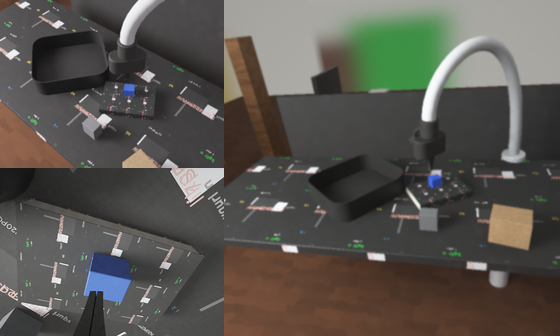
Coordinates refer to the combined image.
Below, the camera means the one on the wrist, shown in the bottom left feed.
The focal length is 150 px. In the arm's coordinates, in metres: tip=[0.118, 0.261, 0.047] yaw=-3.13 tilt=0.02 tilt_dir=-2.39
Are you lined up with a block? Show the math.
Block: pixel (108, 277)
Spot straight below the gripper: (99, 275)
Gap right in the picture ≈ 0.008 m
Gap up in the picture ≈ -0.002 m
Picture right, in the arm's axes = (cos(yaw), sin(yaw)) = (cos(-3.13), sin(-3.13)) = (-1.000, -0.012)
Picture up, in the arm's axes = (-sin(yaw), cos(yaw)) = (0.012, -1.000)
Move = gap right × picture right + gap up × picture up = 0.008 × (-1.000, -0.012) + (-0.002) × (0.012, -1.000) = (-0.008, 0.002) m
New position = tip + move = (0.118, 0.261) + (-0.008, 0.002) = (0.110, 0.263) m
Length of the move = √((-0.008)² + 0.002²) = 0.008 m
Lined up (within 0.02 m)? 0.008 < 0.02, so yes
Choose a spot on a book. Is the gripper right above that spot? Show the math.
Book: pixel (70, 251)
Spot straight below the gripper: (99, 275)
Gap right in the picture ≈ -0.032 m
Gap up in the picture ≈ 0.004 m
Picture right, in the arm's axes = (cos(yaw), sin(yaw)) = (cos(-3.13), sin(-3.13)) = (-1.000, -0.012)
Picture up, in the arm's axes = (-sin(yaw), cos(yaw)) = (0.012, -1.000)
Move = gap right × picture right + gap up × picture up = -0.032 × (-1.000, -0.012) + 0.004 × (0.012, -1.000) = (0.032, -0.004) m
New position = tip + move = (0.118, 0.261) + (0.032, -0.004) = (0.150, 0.257) m
Length of the move = √(0.032² + (-0.004)²) = 0.032 m
Lined up (within 0.02 m)? 0.032 ≥ 0.02, so no
